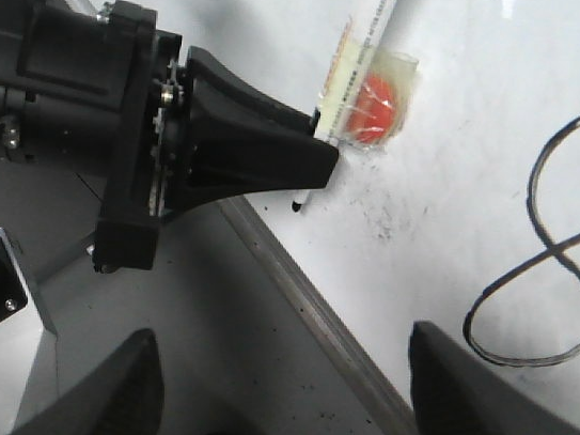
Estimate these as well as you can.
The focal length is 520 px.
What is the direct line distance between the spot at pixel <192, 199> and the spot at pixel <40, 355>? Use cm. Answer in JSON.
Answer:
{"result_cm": 25.8}
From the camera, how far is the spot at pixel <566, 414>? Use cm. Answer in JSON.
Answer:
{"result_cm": 19.4}
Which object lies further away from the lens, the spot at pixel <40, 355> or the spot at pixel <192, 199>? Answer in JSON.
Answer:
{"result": "spot at pixel <40, 355>"}
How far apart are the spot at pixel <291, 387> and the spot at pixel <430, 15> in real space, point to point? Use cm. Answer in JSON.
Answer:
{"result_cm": 84.1}
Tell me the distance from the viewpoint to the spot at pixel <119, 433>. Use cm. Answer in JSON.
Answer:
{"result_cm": 8.5}
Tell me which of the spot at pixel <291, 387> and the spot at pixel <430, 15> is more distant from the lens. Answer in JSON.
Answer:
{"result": "spot at pixel <291, 387>"}
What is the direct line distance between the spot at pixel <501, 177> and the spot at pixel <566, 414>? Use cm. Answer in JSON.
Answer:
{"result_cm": 8.9}
